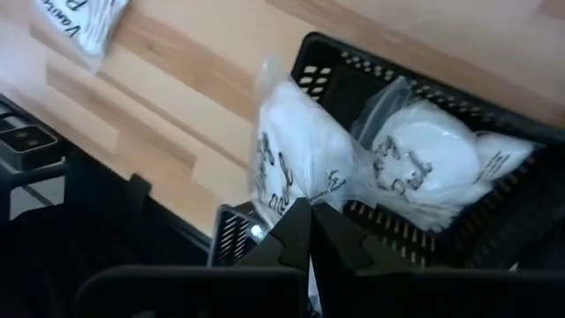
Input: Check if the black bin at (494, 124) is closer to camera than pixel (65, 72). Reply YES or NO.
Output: YES
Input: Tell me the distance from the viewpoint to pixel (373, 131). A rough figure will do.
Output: 19 centimetres
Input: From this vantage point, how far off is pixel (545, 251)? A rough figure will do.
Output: 14 centimetres
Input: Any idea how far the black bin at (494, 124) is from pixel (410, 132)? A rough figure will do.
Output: 4 centimetres
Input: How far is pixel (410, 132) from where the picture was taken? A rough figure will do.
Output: 17 centimetres
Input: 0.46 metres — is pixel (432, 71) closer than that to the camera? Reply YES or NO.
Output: YES
